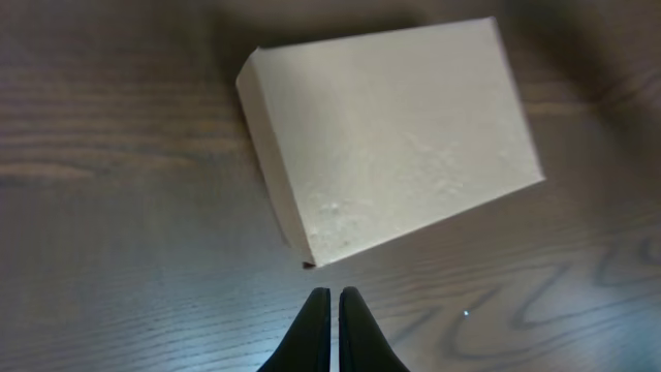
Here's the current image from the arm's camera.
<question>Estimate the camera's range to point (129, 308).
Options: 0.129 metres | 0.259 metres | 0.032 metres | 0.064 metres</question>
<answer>0.259 metres</answer>
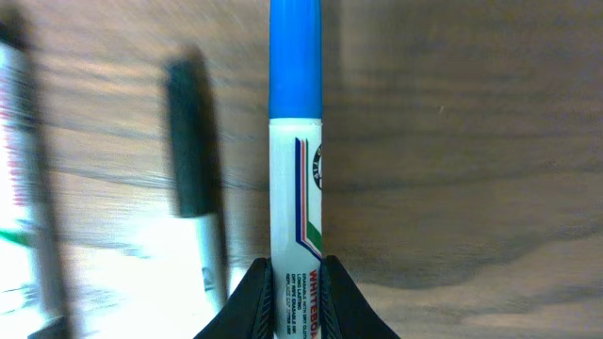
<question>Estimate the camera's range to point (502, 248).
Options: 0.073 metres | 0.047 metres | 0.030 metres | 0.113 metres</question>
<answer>0.113 metres</answer>
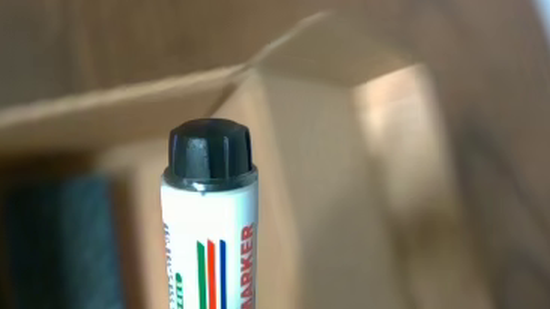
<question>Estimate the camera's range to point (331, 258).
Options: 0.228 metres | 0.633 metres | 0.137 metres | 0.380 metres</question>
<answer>0.228 metres</answer>
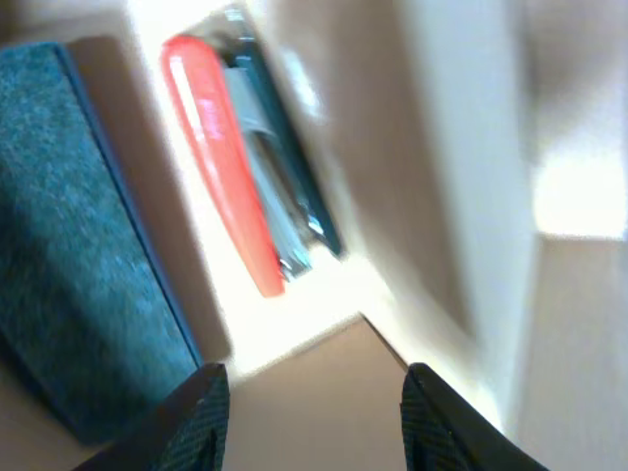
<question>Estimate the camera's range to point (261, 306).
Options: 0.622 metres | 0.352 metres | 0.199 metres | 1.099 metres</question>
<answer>0.199 metres</answer>
